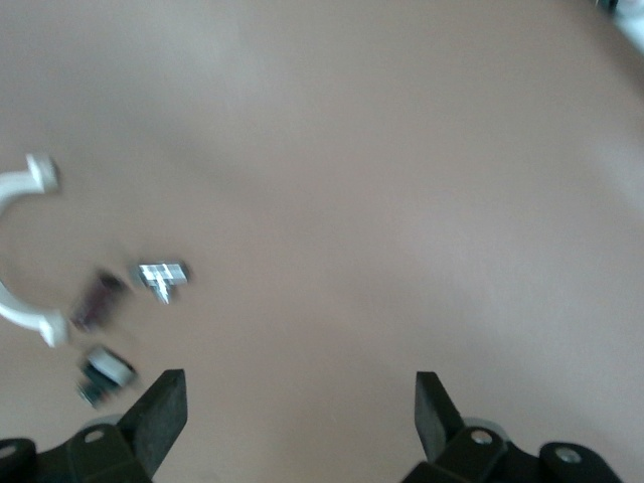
**wrist camera vertical offset from the gripper's centerline to the small metal fitting at pixel (162, 277)
Measure in millimeters.**
6mm up

**How far in front of the tool tip does the small metal fitting at pixel (162, 277) sit along the gripper's pointing direction, ignoring sideways offset? Measure in millimeters.**
254mm

**The white curved bracket at pixel (37, 178): lateral and vertical shift needed to align the TCP? Measure in millimeters.**
287mm to the left / 111mm up

**The white curved bracket at pixel (37, 178): how far in front of the fingers, along the direction the hand points? Measure in millimeters.**
245mm

**Where is the small metal fitting at pixel (162, 277) left-right relative to the gripper fingers, and how far? Measure in millimeters.**
164mm to the left

